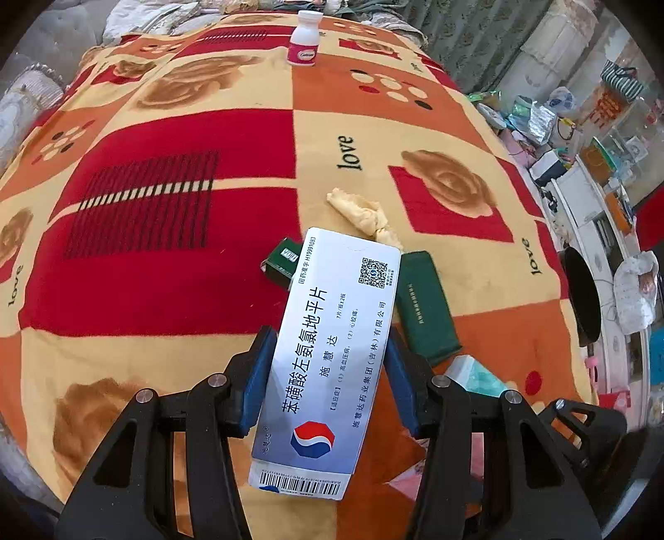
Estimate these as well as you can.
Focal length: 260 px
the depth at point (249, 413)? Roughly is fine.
Approximately 7cm

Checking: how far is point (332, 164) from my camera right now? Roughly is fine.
Approximately 24cm

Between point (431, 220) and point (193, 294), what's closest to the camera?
Point (193, 294)

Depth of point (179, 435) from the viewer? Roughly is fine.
Approximately 12cm

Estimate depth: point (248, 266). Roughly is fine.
Approximately 18cm

